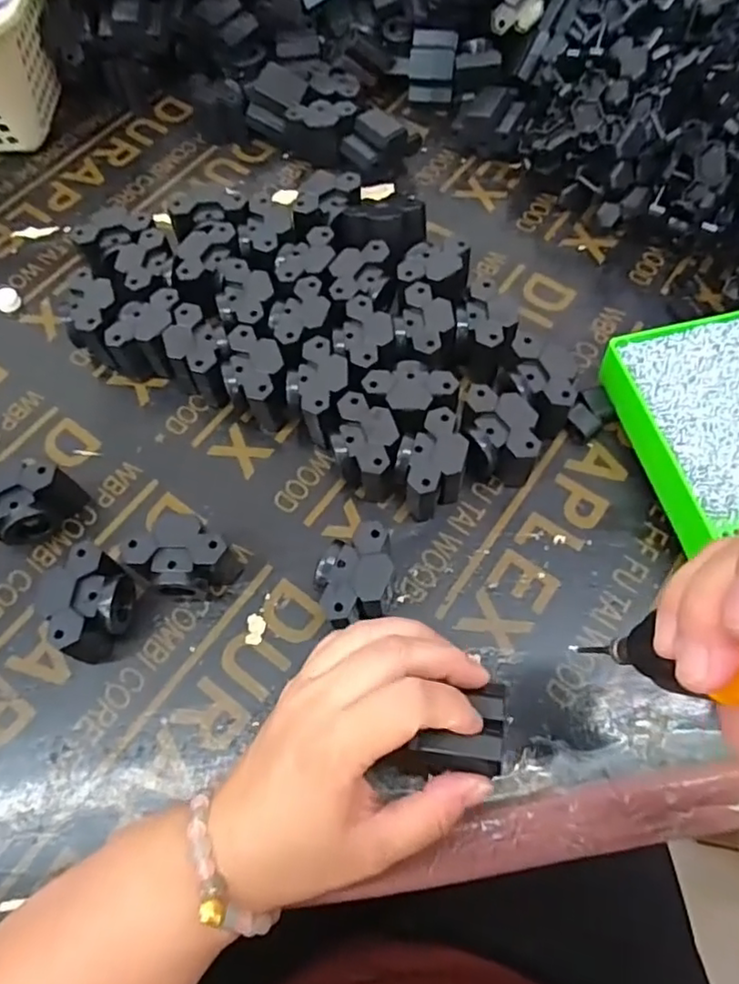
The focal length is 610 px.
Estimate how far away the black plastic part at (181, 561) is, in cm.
35.1
